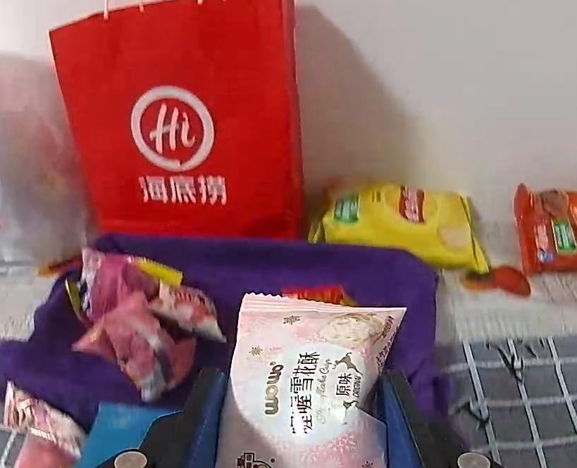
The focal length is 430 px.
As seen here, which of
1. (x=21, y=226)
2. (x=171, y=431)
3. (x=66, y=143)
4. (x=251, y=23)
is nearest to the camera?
(x=171, y=431)

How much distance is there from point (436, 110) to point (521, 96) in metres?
0.106

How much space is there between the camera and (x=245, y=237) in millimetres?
441

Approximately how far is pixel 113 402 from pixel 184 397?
0.058 metres

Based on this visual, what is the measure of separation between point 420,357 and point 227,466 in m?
0.233

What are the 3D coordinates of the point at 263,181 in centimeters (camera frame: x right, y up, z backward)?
(-2.4, 4.9, -40.5)

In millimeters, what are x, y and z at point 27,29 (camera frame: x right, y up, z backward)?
(-320, 259, -423)

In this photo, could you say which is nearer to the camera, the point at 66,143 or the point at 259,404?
the point at 259,404

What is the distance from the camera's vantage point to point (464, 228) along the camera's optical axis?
0.445 metres

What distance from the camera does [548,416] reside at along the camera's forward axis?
0.278 meters

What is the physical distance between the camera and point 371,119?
1.560 ft

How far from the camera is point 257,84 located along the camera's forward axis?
349 mm

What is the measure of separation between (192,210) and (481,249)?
30.5cm

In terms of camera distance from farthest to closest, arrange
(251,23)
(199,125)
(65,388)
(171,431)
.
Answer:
1. (199,125)
2. (251,23)
3. (65,388)
4. (171,431)

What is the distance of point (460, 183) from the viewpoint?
1.662 feet

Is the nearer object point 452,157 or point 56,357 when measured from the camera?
point 56,357

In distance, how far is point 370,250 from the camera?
41.9 cm

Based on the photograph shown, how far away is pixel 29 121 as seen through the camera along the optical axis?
41.4cm

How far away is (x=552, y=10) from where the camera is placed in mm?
367

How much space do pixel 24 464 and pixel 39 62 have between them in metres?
0.450

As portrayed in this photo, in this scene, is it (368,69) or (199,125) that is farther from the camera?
(368,69)

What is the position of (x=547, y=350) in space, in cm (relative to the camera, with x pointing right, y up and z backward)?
(23.0, -9.9, -32.7)
